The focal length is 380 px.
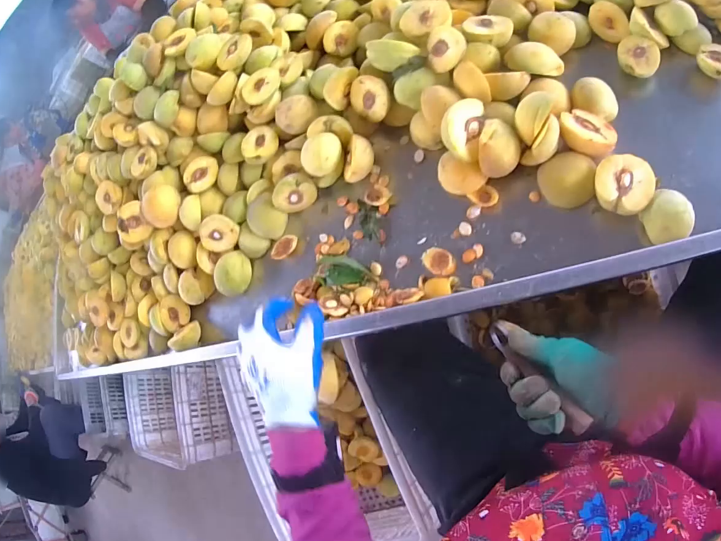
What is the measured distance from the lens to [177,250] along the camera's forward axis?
2.098 ft

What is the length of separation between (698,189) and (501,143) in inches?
10.14

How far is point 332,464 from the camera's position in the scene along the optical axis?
330mm

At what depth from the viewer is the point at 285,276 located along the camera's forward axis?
58.4 centimetres

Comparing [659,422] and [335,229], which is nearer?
[659,422]

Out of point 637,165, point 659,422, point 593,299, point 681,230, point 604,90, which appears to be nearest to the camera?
point 659,422

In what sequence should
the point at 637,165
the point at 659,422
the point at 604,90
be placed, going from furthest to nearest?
the point at 604,90
the point at 637,165
the point at 659,422

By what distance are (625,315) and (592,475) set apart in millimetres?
356

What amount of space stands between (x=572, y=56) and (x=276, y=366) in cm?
57.5

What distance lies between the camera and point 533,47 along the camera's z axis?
38.8 centimetres

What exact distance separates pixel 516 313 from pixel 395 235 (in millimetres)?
265

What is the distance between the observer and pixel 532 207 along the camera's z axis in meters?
0.41

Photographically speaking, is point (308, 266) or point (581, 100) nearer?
point (581, 100)

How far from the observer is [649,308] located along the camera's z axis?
1.523 ft

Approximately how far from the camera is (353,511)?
31.9 cm

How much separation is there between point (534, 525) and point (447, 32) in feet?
1.76

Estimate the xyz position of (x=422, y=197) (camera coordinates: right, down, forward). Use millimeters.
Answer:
(80, -97, 489)

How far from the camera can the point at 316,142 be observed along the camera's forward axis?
508 millimetres

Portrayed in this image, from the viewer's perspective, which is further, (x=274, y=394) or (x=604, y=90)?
(x=604, y=90)

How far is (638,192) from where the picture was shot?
32.0 centimetres

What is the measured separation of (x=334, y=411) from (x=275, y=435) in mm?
516

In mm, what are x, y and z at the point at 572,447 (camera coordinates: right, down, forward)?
(229, 202, 339)

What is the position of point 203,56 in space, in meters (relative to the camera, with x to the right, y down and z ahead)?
(-0.296, -0.372, 0.551)
